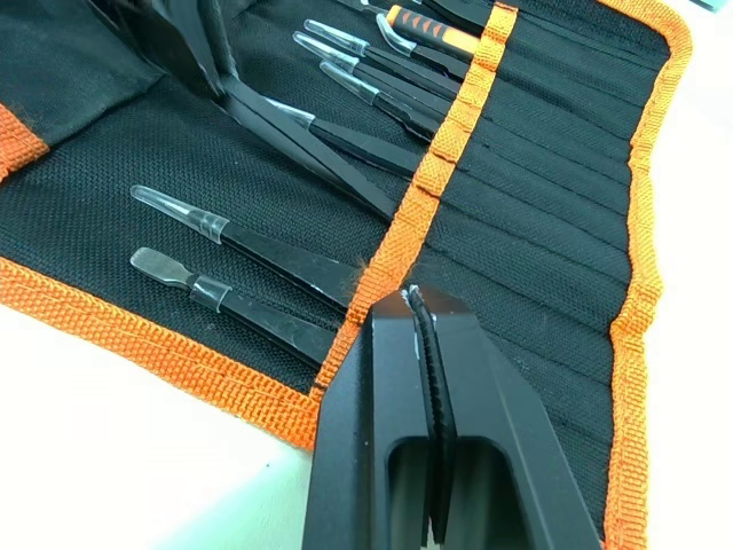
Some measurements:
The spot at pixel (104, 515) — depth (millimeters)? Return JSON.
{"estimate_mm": 81}
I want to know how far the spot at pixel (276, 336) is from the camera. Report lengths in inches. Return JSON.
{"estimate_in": 4.0}
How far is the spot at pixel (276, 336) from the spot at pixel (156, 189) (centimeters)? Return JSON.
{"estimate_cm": 5.1}
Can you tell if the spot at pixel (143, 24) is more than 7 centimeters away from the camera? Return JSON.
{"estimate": true}
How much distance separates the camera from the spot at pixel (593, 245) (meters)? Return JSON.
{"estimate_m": 0.135}
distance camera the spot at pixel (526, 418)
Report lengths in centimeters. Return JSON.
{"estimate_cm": 6.1}
